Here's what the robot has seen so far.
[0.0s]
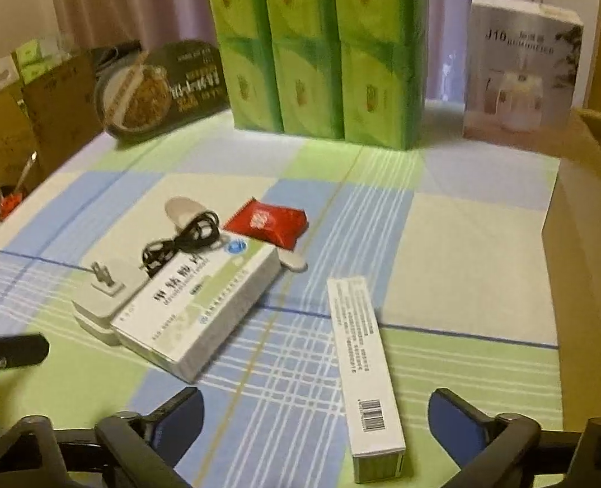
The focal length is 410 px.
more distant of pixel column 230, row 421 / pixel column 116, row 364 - Pixel column 116, row 364
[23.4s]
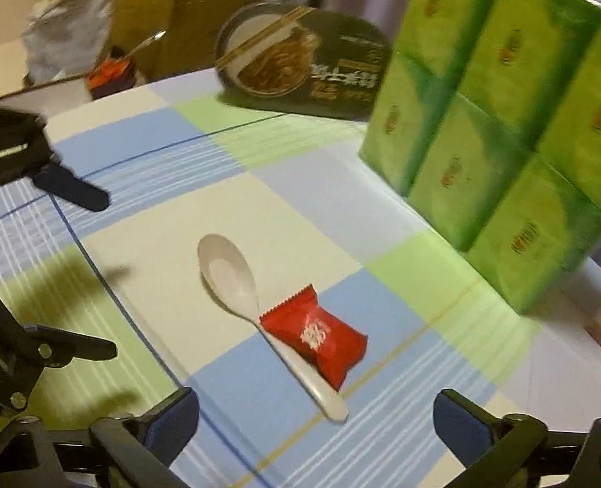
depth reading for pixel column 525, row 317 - 33.0 cm
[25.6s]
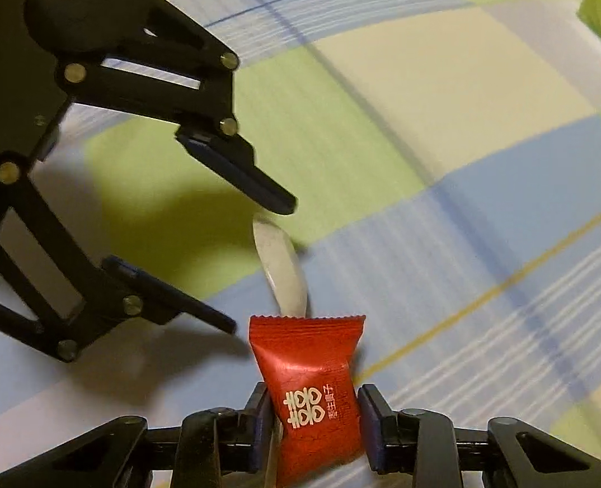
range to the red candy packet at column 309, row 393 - 12.5 cm
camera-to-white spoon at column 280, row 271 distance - 17.9 cm
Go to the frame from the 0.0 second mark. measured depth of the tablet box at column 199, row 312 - 27.5 cm
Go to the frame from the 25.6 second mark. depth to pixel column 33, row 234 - 11.1 cm
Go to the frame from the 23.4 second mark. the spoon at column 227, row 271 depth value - 28.9 cm
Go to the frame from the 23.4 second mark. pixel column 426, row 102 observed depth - 35.3 cm
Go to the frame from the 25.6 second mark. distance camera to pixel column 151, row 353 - 18.0 cm
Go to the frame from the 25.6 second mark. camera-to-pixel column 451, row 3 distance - 31.1 cm
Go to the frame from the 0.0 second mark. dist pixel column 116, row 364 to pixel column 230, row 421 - 10.2 cm
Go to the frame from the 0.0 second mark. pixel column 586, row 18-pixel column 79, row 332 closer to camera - Pixel column 79, row 332
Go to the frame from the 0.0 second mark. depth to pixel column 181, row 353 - 25.1 cm
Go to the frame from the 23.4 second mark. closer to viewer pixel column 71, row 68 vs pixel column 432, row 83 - Pixel column 432, row 83
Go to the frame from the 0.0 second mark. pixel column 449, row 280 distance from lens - 30.9 cm
